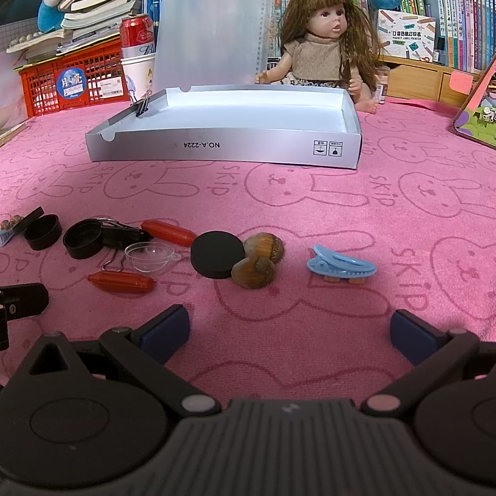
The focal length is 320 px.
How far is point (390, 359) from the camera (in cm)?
14.0
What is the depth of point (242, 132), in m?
0.277
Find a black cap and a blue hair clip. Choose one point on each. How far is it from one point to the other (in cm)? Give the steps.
Black cap: pixel (216, 252), depth ~ 18.3 cm
Blue hair clip: pixel (327, 263), depth ~ 17.5 cm
Gap across the image ~ 6.5 cm
Depth gap = 18.3 - 17.5 = 0.8 cm
Total distance = sqrt(gap across the image**2 + depth gap**2) = sqrt(6.5**2 + 0.8**2) = 6.5 cm
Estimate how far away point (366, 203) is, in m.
0.249
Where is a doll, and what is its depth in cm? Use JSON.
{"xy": [329, 41], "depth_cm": 44.8}
